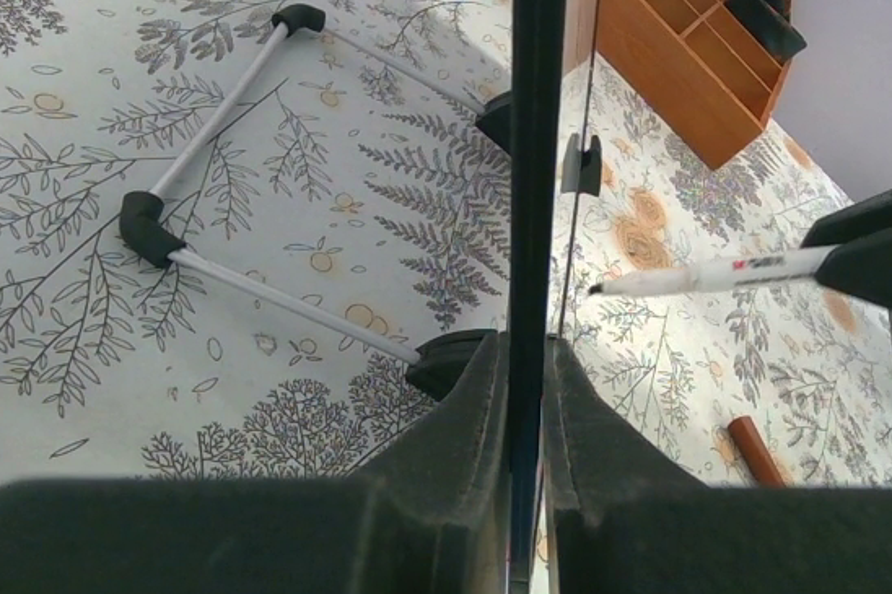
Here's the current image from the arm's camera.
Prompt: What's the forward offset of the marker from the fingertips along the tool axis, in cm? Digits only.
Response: 5.3

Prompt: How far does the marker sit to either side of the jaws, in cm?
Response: 5.8 to the right

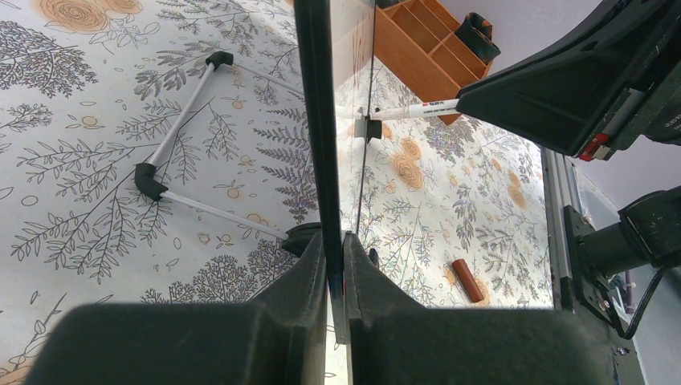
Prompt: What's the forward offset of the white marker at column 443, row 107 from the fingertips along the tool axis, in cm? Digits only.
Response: 12.5

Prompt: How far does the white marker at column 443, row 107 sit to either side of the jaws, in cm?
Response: 7.5 to the right

